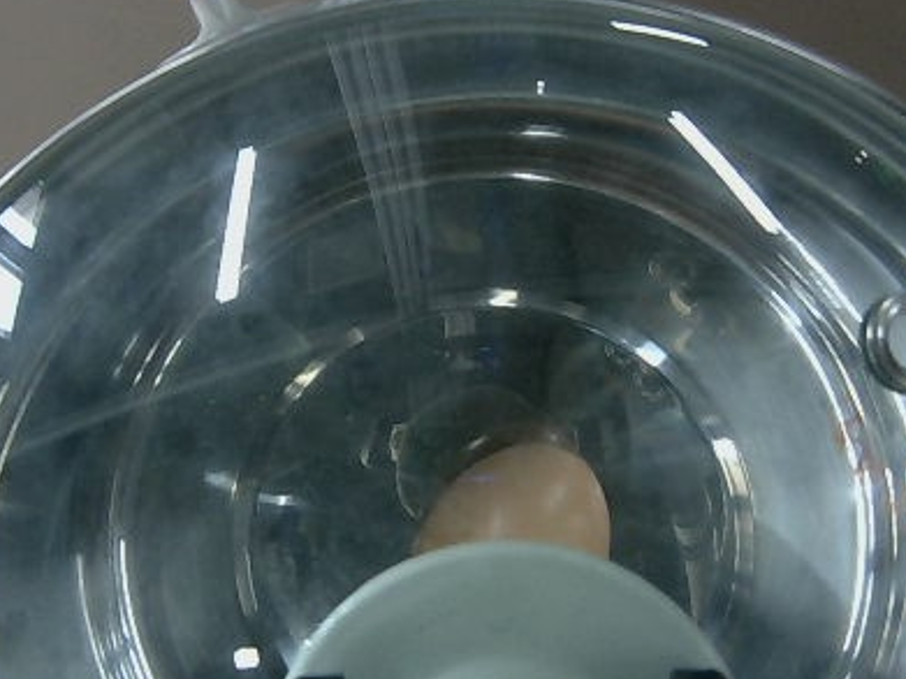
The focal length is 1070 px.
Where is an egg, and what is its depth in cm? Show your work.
Location: (536, 490)
Opposite edges: (440, 497), (606, 501)
Span in the image = √((606 − 440)² + (501 − 497)²) = 166 px
Real span ≈ 4.0 cm
Distance from the camera = focal length × real span / span in the image = 1070 × 4.0 / 166 = 25.8 cm
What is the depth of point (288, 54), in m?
0.194
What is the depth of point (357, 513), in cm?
27.3
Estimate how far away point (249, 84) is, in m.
0.197
